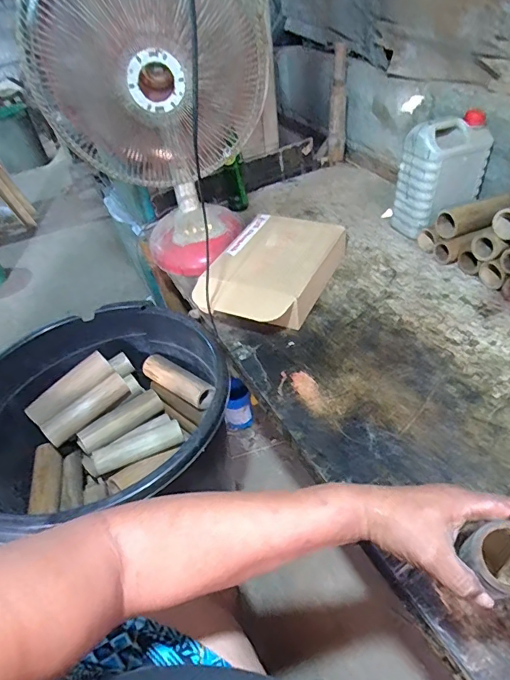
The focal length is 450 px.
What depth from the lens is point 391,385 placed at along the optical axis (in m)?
0.70

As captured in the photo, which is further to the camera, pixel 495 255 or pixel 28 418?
pixel 28 418

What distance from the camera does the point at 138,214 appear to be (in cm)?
139.0

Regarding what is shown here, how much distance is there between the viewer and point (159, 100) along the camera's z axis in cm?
76.4

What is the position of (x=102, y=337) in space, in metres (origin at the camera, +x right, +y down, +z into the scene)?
(-0.335, -0.004, 0.998)

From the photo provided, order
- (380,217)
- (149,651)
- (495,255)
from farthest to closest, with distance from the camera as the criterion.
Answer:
(380,217), (495,255), (149,651)

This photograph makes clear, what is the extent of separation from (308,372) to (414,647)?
597mm

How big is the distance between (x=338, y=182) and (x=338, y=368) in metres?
0.77

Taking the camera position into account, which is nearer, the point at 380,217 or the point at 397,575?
the point at 397,575

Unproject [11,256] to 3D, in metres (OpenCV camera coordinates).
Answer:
(-1.194, -0.409, 2.243)

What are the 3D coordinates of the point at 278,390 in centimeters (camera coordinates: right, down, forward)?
(3.9, 8.3, 72.1)

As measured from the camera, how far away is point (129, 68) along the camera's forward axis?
0.70m

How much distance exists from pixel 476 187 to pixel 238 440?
0.90 meters

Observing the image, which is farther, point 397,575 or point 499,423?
point 499,423

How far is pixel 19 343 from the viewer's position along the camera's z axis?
913mm

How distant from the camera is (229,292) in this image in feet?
2.71

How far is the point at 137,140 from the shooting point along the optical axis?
0.82 metres

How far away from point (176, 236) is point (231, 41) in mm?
396

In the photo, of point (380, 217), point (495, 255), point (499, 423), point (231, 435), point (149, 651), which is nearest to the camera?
point (149, 651)

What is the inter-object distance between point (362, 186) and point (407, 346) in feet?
2.30

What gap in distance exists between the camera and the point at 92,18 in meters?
0.80

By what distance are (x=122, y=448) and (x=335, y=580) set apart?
0.54 metres

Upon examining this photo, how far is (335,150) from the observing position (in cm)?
132.6
